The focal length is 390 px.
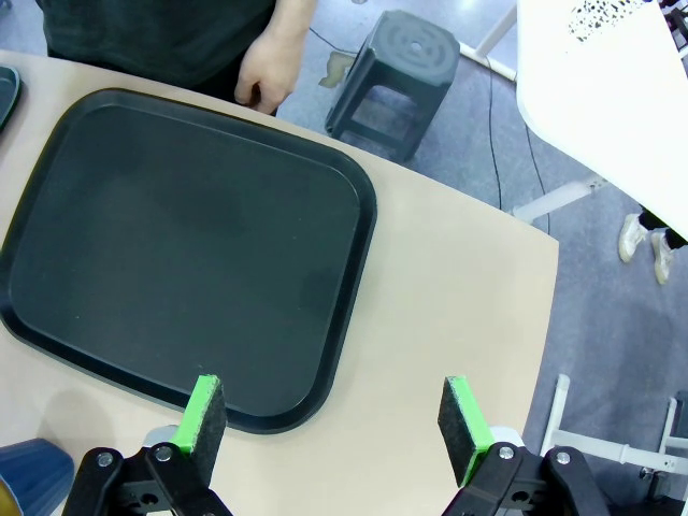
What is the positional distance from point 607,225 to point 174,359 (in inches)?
74.70

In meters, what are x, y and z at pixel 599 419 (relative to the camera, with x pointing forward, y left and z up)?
(1.368, -1.129, -0.679)

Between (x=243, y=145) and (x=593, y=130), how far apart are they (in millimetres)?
509

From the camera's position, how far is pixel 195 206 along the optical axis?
335 millimetres

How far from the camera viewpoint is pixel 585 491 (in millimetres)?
69

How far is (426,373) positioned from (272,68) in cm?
36.4

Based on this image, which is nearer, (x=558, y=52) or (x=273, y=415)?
(x=273, y=415)

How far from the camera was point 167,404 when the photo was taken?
0.949 ft

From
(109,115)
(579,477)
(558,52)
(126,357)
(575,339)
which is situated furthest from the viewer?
(575,339)

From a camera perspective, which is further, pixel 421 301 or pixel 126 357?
pixel 421 301

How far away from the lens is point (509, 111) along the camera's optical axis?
1.523m

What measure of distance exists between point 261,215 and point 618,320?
1.776 meters

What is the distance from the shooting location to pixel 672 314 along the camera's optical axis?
1594 mm

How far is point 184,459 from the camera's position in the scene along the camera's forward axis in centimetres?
8.3

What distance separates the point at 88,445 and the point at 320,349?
242 mm

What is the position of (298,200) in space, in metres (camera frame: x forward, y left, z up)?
(0.357, 0.043, 0.062)

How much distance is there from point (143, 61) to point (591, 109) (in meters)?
0.638

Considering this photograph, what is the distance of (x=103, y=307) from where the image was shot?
11.83 inches

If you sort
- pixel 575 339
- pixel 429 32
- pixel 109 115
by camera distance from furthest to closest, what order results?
pixel 575 339, pixel 429 32, pixel 109 115

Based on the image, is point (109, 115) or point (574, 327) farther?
point (574, 327)

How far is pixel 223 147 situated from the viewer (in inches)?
13.74

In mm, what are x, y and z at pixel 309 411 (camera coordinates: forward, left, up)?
(316, 31, -123)

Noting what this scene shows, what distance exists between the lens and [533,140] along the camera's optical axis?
152.5 cm
